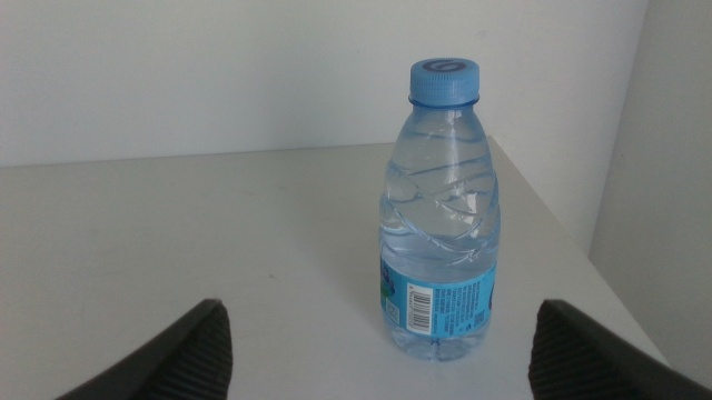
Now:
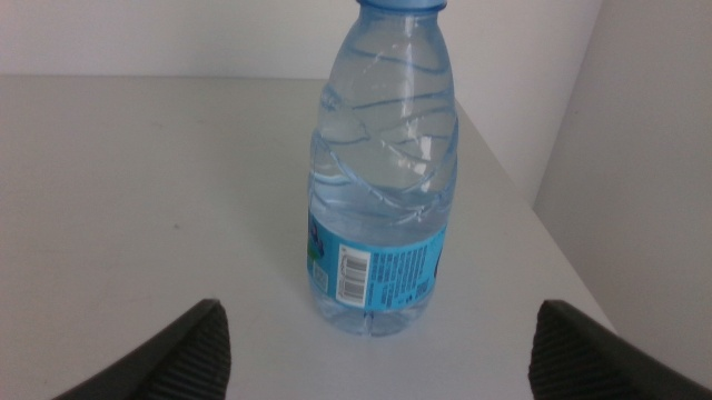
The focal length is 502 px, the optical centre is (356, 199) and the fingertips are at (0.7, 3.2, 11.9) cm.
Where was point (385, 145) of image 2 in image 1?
[438, 203]
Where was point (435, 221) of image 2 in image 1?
[485, 261]
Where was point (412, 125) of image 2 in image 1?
[459, 187]
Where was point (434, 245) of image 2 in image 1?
[486, 281]
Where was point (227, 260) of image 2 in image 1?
[313, 301]
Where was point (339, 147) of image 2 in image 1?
[401, 205]
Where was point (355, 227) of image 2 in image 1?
[419, 268]
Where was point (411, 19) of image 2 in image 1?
[452, 112]
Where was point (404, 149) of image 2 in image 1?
[453, 206]
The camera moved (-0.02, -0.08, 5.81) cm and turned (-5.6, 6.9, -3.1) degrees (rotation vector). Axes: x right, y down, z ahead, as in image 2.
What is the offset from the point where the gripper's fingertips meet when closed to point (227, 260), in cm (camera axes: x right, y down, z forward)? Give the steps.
Same point in image 1: (313, 301)
Lens distortion: small
With the camera's turn undone = (313, 301) rotated by (5.6, -6.9, 3.1) degrees = (248, 248)
Shift in x = 248 - 227 = 21 px
Pixels from centre = 248 - 356 = -108 px
Depth = (focal length * move right - pixels from centre * move ahead) / shift = (502 * (-0.02) - (-108) * 5.81) / 21 = (-10.04 - (-627.48)) / 21 = 617.44 / 21 = 29.4 cm
Right of the camera = (x - centre x) * depth / focal length = (227 - 356) * 29.4 / 502 = -7.6 cm
Down from the camera = (y - centre y) * depth / focal length = (260 - 199) * 29.4 / 502 = 3.6 cm
Offset = (right, down, depth) - fingertips = (-7.6, 3.6, 29.4) - (0.7, 3.2, 11.9) = (-8.3, 0.4, 17.5) cm
Is that point where the fingertips would close? no
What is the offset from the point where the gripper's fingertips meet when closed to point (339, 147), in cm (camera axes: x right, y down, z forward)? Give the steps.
Same point in image 1: (401, 205)
Lens distortion: small
With the camera's turn undone = (401, 205) rotated by (5.6, -6.9, 3.1) degrees = (341, 157)
Shift in y = 157 - 147 = 10 px
Pixels from centre = 157 - 199 = -42 px
Depth = (focal length * move down - pixels from centre * move ahead) / shift = (502 * (-0.08) - (-42) * 5.81) / 10 = (-40.16 - (-244.02)) / 10 = 203.86 / 10 = 20.4 cm
Right of the camera = (x - centre x) * depth / focal length = (339 - 356) * 20.4 / 502 = -0.7 cm
Down from the camera = (y - centre y) * depth / focal length = (147 - 199) * 20.4 / 502 = -2.1 cm
Offset = (right, down, depth) - fingertips = (-0.7, -2.1, 20.4) - (0.7, 3.2, 11.9) = (-1.4, -5.3, 8.5) cm
Is that point where the fingertips would close? no
